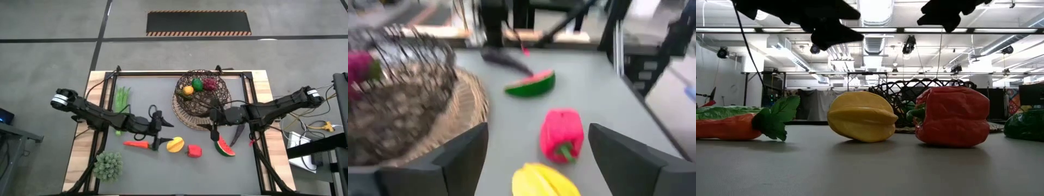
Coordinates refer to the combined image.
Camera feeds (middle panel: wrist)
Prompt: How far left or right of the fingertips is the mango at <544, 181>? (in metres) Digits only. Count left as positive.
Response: -0.015

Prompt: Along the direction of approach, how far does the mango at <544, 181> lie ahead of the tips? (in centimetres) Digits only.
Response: 6.8

